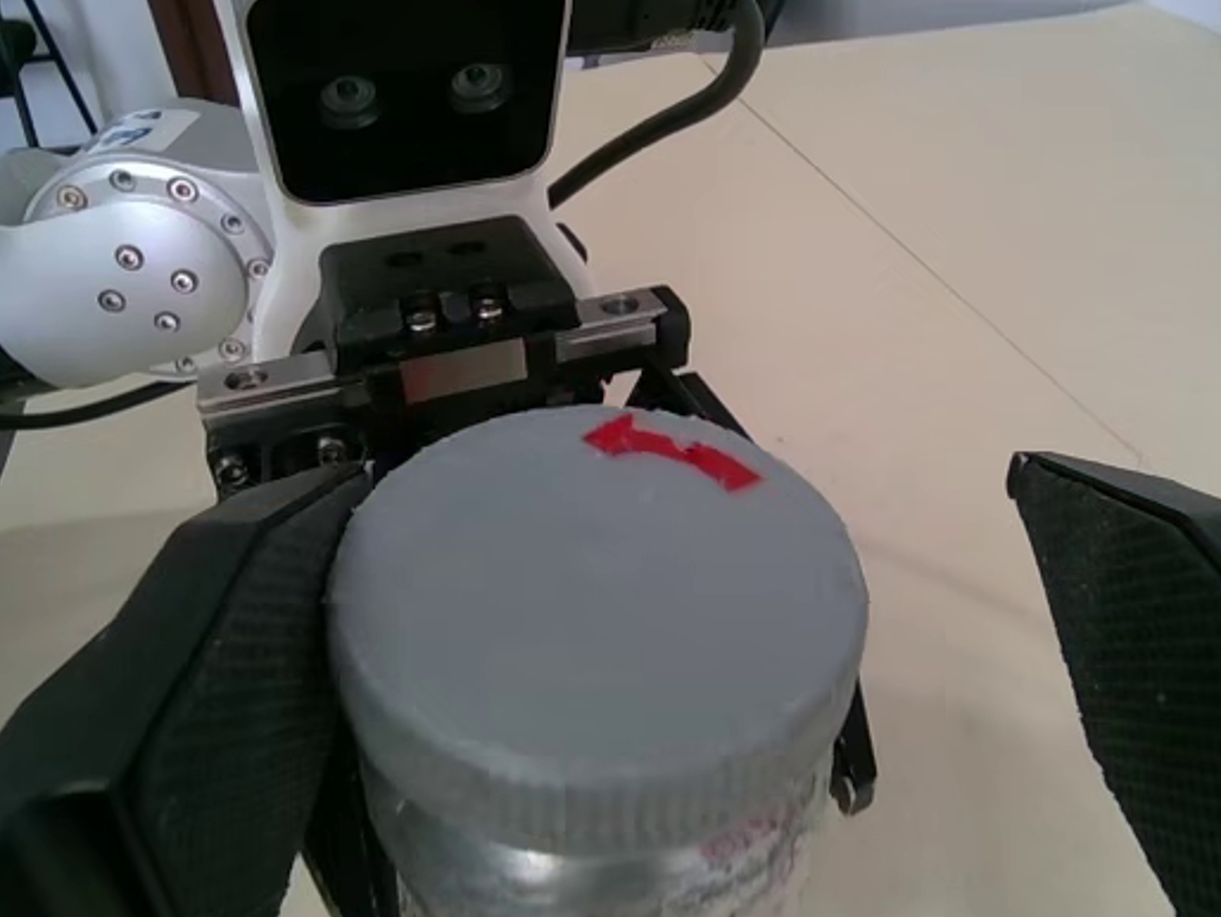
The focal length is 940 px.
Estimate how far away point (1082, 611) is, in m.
0.09
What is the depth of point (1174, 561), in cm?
7.3
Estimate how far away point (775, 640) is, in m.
0.08
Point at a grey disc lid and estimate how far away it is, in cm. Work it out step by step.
Pixel: (597, 649)
Edges: (331, 629), (865, 629)
Size in pixels = 865 − 331 = 534 px
Real size ≈ 4.4 cm
Distance from the camera = focal length × real size / size in pixels = 940 × 4.4 / 534 = 7.7 cm
